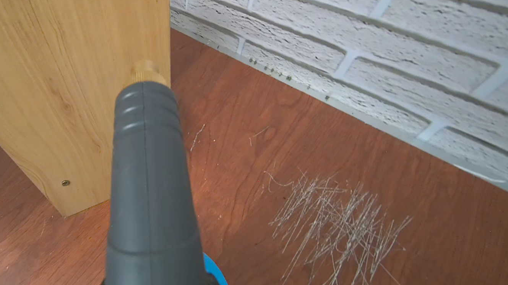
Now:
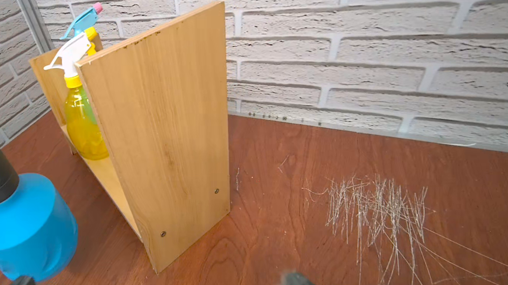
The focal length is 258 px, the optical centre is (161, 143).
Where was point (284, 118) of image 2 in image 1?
[289, 77]
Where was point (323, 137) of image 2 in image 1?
[320, 117]
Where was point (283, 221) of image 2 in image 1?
[224, 203]
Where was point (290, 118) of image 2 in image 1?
[295, 80]
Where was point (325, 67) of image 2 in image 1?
[363, 24]
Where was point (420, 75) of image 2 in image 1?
[486, 74]
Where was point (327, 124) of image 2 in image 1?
[335, 101]
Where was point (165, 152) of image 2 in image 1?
[51, 89]
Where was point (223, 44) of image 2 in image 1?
out of view
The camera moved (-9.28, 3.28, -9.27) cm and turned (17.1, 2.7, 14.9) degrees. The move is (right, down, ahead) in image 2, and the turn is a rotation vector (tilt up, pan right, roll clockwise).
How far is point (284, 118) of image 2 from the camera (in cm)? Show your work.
Same point in image 1: (289, 77)
Lens distortion: small
Without the rotation = (289, 77) rotated by (-17.1, -2.7, -14.9) degrees = (259, 128)
Parallax in x = 259 - 284 = -25 px
Pixels from centre = 259 - 161 = 98 px
Depth = (focal length * move right - pixels from centre * move ahead) / parallax = (258 * (-9.28) - 98 * (-9.27)) / (-25) = (-2394.24 - (-908.46)) / (-25) = -1485.78 / (-25) = 59.4 cm
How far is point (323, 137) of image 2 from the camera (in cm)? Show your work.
Same point in image 1: (320, 117)
Lens distortion: small
Without the rotation = (320, 117) rotated by (-17.1, -2.7, -14.9) degrees = (301, 156)
Parallax in x = 301 - 323 = -22 px
Pixels from centre = 301 - 161 = 140 px
Depth = (focal length * move right - pixels from centre * move ahead) / parallax = (258 * (-9.28) - 140 * (-9.27)) / (-22) = (-2394.24 - (-1297.8)) / (-22) = -1096.44 / (-22) = 49.8 cm
